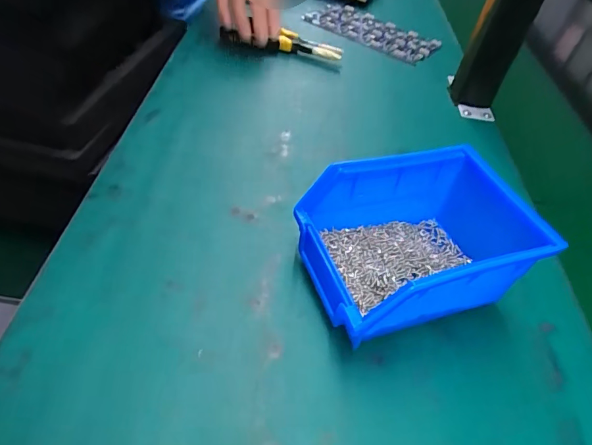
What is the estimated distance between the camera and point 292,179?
389mm

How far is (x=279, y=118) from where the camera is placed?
1.500ft

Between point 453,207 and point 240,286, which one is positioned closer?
point 240,286

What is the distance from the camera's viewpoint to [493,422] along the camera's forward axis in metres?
0.263

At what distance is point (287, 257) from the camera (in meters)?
0.329

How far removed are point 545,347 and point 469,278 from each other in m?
0.102

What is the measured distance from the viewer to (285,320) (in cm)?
29.7

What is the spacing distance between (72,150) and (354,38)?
1.374 feet

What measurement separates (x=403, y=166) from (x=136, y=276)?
0.208 metres

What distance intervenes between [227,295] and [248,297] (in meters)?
0.015

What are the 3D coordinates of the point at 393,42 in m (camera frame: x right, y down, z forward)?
(0.141, -0.261, 0.627)

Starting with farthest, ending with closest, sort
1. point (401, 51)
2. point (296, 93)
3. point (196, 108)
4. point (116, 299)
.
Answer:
1. point (401, 51)
2. point (296, 93)
3. point (196, 108)
4. point (116, 299)

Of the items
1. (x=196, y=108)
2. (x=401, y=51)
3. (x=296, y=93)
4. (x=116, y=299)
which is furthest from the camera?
(x=401, y=51)

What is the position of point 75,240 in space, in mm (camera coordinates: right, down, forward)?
(-163, 13, 320)

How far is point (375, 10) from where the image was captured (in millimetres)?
737

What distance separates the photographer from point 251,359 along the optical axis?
0.271 meters

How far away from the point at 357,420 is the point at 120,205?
9.47 inches

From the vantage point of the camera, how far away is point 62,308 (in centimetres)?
28.1

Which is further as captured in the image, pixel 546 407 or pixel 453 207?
pixel 453 207

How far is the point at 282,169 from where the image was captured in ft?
1.308

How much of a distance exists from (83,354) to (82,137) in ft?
0.903

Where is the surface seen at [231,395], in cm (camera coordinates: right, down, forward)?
(-3.8, 10.1, 25.4)

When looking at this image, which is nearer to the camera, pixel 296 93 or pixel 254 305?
pixel 254 305
